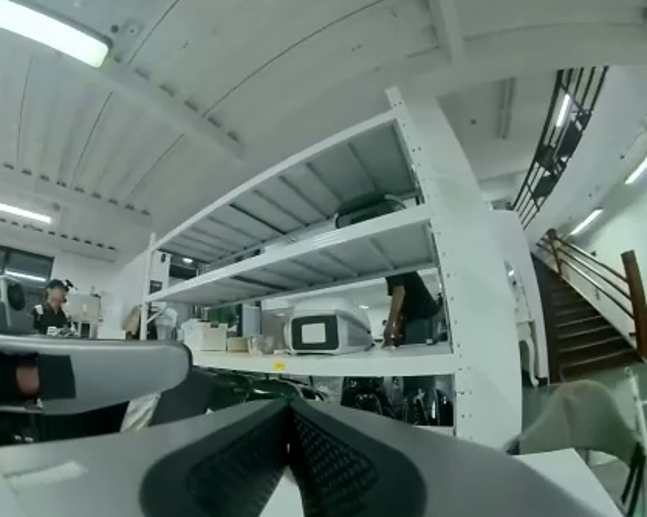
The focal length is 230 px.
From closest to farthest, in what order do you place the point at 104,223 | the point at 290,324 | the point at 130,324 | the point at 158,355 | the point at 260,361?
the point at 158,355 < the point at 260,361 < the point at 290,324 < the point at 104,223 < the point at 130,324

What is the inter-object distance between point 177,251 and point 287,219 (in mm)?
990

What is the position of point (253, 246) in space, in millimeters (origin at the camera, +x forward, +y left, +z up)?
(1801, 556, 99)

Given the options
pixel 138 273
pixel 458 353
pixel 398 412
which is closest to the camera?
pixel 458 353

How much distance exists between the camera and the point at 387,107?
66.74 inches

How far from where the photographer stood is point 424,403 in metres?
1.16

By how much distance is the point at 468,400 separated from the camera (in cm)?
46.8

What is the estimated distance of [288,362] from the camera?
2.406ft

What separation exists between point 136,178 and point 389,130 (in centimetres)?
267.5

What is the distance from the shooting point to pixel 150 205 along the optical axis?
102.73 inches

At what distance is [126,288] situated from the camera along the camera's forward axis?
3.71 m

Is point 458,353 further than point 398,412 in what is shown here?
No

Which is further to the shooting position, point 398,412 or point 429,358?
point 398,412

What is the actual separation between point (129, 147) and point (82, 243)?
3.08 m

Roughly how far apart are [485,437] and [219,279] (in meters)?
1.17

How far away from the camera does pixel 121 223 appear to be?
269.1cm

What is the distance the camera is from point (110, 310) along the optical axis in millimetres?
3228

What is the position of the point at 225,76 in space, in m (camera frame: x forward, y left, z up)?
(1.382, 0.657, 1.324)

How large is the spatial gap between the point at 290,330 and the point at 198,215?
88.1 cm

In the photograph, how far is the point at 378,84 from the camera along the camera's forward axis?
5.061 feet

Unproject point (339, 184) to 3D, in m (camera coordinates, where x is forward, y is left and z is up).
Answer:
(1.183, -0.085, 0.375)

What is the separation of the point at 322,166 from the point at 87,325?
4.46 metres

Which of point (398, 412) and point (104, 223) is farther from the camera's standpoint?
point (104, 223)
